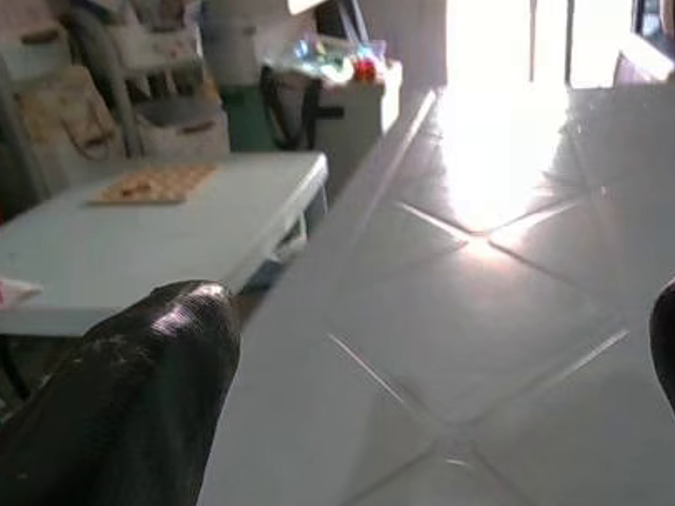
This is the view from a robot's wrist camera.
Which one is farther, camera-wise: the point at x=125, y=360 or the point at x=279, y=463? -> The point at x=279, y=463
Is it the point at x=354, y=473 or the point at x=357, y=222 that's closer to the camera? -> The point at x=354, y=473
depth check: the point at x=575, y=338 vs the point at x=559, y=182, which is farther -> The point at x=559, y=182
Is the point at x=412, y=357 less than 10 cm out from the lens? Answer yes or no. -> No
